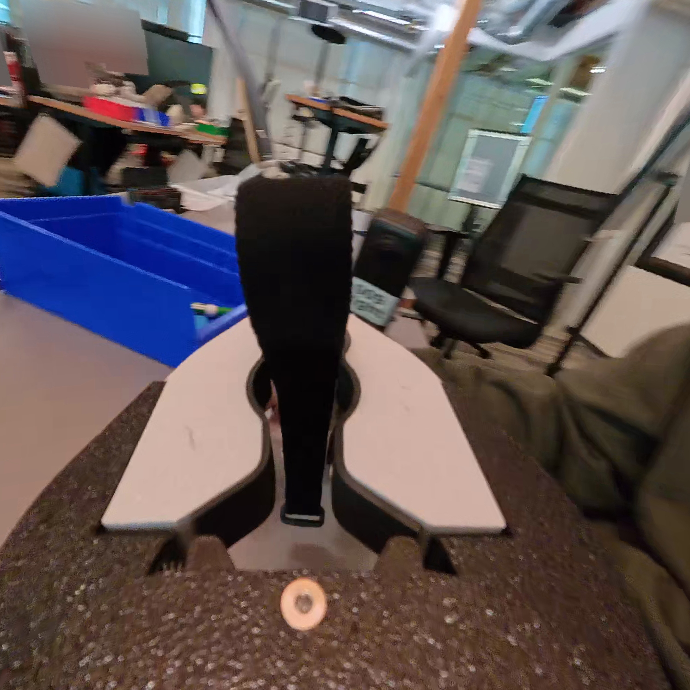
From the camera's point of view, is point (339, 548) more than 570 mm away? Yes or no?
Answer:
No.
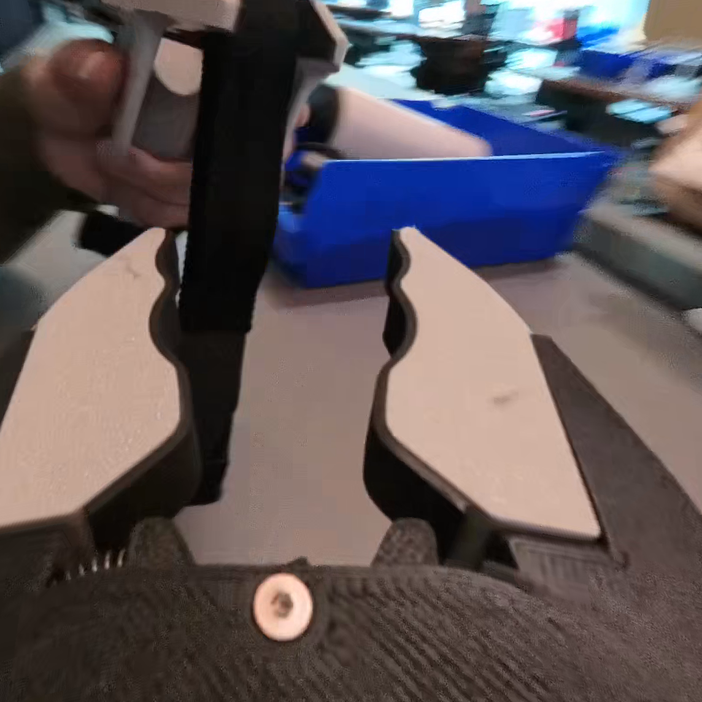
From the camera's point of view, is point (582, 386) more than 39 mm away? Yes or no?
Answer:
Yes.
